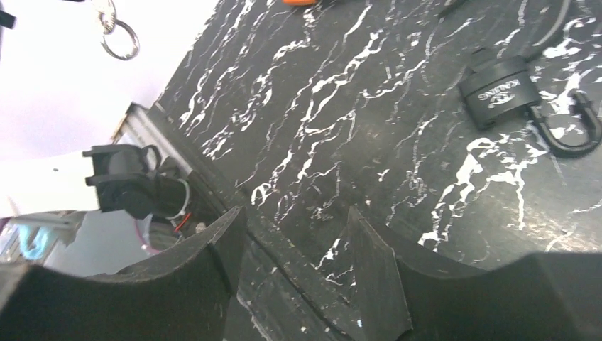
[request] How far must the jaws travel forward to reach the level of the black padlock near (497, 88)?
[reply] ~0.153 metres
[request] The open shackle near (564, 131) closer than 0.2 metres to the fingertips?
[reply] no
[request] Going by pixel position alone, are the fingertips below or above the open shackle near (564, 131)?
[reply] below
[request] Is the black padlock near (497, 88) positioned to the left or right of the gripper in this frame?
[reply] right
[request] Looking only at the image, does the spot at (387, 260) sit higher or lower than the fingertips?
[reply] lower
